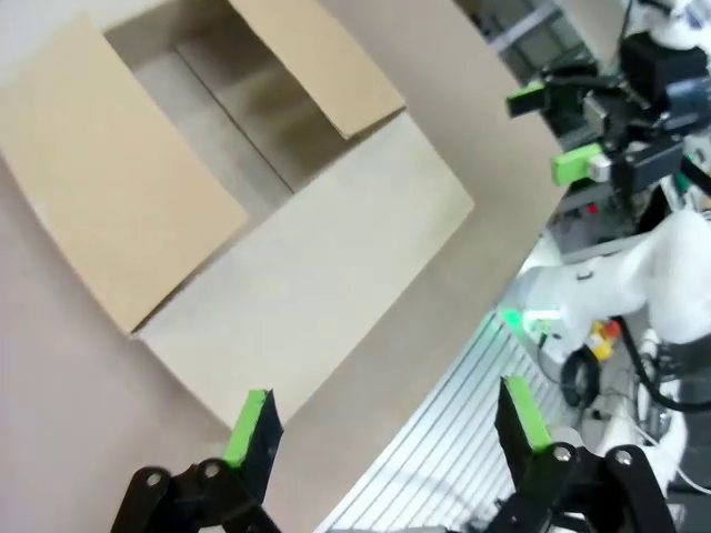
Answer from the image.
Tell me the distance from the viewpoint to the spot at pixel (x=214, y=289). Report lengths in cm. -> 30.6 centimeters
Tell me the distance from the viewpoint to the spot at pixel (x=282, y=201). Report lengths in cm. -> 44.6 centimeters
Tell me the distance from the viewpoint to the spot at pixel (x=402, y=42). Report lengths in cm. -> 59.7 centimeters
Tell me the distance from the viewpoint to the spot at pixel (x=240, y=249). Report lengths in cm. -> 32.0 centimeters
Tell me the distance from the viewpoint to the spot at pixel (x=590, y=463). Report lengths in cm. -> 9.3 centimeters
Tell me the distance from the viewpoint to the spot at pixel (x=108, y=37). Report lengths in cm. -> 29.1 centimeters
